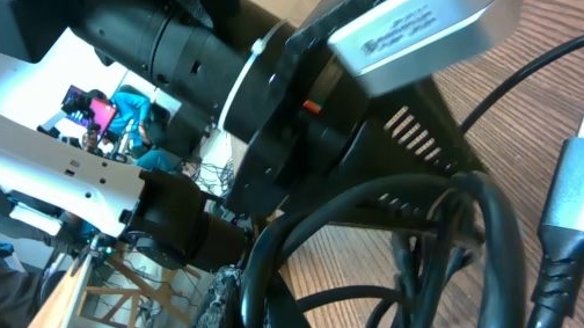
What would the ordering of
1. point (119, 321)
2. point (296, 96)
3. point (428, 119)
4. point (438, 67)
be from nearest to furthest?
point (438, 67) → point (296, 96) → point (428, 119) → point (119, 321)

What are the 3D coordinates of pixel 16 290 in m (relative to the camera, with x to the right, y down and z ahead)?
(-1.686, 0.777, 2.174)

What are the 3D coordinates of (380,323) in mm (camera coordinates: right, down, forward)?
(63, 116, 282)

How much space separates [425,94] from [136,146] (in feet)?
9.254

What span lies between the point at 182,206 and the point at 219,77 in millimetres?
261

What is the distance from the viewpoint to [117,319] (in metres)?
2.493

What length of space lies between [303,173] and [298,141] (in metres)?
0.015

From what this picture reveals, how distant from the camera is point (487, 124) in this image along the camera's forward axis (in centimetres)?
29.7

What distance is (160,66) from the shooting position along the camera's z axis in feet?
0.491

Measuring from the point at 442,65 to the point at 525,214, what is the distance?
0.624 feet

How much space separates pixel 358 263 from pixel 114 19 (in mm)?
268

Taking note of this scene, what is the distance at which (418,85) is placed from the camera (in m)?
0.158

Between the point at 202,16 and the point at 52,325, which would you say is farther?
the point at 52,325

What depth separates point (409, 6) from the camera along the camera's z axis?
88 millimetres

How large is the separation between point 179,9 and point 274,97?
0.055m

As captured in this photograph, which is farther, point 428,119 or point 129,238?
point 129,238

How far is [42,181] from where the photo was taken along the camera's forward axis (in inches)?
12.64

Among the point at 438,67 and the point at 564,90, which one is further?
the point at 564,90

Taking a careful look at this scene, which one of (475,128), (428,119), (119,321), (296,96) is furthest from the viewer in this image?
(119,321)

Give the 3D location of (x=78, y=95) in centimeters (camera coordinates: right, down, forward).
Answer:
(-157.8, -50.3, 262.2)

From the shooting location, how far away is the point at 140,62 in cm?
15.3

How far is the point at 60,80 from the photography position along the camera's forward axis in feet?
10.516

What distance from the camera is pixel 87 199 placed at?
1.105ft
